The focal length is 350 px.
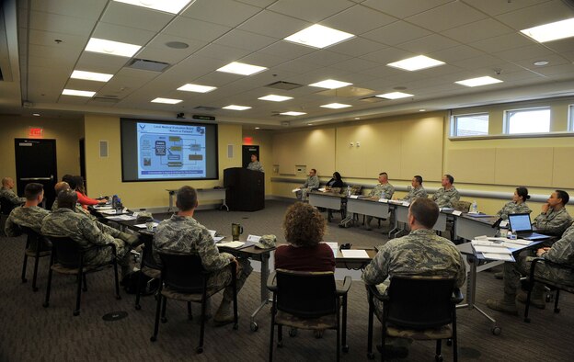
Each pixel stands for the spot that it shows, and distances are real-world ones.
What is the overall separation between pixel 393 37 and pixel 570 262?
2.77 m

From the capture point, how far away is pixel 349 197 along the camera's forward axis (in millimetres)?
7738

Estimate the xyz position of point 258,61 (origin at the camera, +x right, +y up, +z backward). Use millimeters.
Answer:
(-401, 1662, -4852)

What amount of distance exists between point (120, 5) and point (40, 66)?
8.94 feet

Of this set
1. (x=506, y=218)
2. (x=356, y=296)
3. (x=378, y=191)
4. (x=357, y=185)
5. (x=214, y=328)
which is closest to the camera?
(x=214, y=328)

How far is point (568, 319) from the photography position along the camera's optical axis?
10.9 ft

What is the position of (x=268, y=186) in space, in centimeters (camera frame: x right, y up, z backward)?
(-74, -20, -1376)

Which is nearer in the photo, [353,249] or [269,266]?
[353,249]

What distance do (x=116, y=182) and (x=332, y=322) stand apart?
28.1 ft

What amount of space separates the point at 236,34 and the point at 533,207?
642 centimetres

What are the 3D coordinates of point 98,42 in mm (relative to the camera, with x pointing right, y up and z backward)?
(-2208, 1625, -4113)

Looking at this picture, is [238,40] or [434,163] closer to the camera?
[238,40]

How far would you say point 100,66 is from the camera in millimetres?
5055

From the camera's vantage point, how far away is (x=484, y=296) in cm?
389

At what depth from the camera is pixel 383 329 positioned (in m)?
2.21

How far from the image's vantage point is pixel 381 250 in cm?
232

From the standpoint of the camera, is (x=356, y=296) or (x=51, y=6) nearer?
(x=51, y=6)

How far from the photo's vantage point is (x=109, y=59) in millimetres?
4703

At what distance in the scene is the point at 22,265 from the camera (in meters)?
4.91

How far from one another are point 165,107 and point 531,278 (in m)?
8.17

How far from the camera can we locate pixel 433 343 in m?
2.87

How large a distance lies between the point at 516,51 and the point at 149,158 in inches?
343

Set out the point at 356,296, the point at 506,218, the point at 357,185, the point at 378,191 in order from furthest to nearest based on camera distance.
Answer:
the point at 357,185 > the point at 378,191 > the point at 506,218 > the point at 356,296
